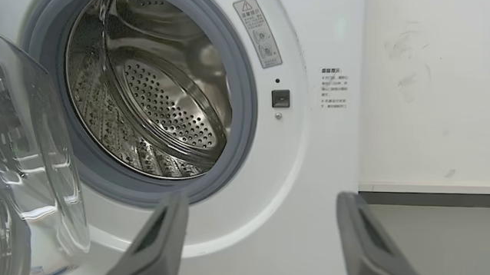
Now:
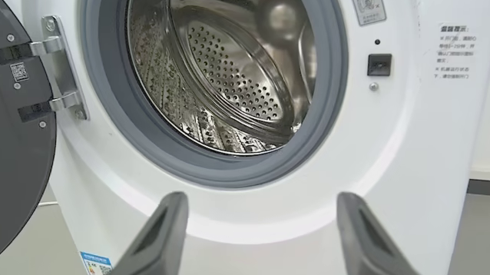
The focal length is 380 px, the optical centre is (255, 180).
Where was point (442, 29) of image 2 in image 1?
[323, 71]
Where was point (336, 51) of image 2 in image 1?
[246, 88]
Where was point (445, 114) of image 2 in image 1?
[333, 136]
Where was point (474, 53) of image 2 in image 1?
[347, 88]
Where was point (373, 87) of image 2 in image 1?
[278, 117]
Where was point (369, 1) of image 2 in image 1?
[267, 49]
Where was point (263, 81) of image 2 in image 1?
[197, 113]
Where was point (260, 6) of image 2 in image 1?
[190, 47]
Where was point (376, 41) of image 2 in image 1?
[277, 80]
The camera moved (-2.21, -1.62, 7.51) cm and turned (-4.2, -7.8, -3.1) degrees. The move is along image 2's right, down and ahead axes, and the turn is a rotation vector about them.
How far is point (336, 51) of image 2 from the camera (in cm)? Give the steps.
Same point in image 1: (246, 88)
Lens distortion: small
Corrected for the turn = (246, 88) rotated by (4.2, 7.8, 3.1) degrees = (304, 58)
Shift in x = 304 − 336 = -32 px
Pixels from centre = 304 − 255 = 49 px
Depth = (focal length × move right − pixels from centre × move ahead) / shift = (380 × (-2.21) − 49 × 7.51) / (-32) = (-839.8 − 367.99) / (-32) = -1207.79 / (-32) = 37.7 cm
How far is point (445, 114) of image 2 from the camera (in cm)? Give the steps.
Same point in image 1: (333, 136)
Lens distortion: small
Corrected for the turn = (333, 136) rotated by (4.2, 7.8, 3.1) degrees = (393, 111)
Shift in x = 393 − 445 = -52 px
Pixels from centre = 393 − 255 = 138 px
Depth = (focal length × move right − pixels from centre × move ahead) / shift = (380 × (-2.21) − 138 × 7.51) / (-52) = (-839.8 − 1036.38) / (-52) = -1876.18 / (-52) = 36.1 cm
